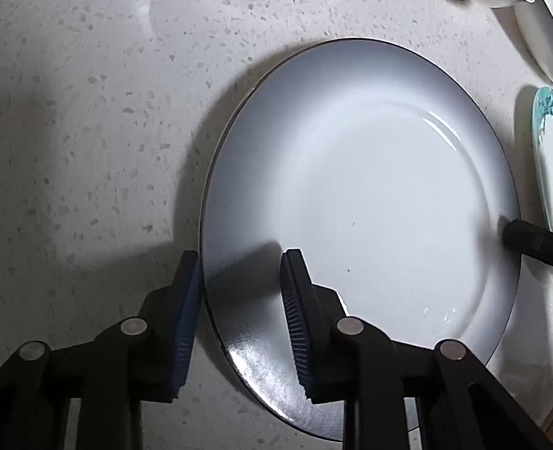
The camera's distance to pixel (x=108, y=19) comes out to 4.9 in.
The additional distance from the camera to pixel (x=333, y=16), beyond pixel (x=19, y=45), is 2.2 in.
The z-distance from the camera to pixel (x=6, y=173) is 4.2 in.
In the real scene, pixel (x=6, y=173) and pixel (x=77, y=324) are separated by 2.7 in, point to point.
A string stretched from pixel (x=158, y=119) to pixel (x=19, y=45) would measure 3.3 in.
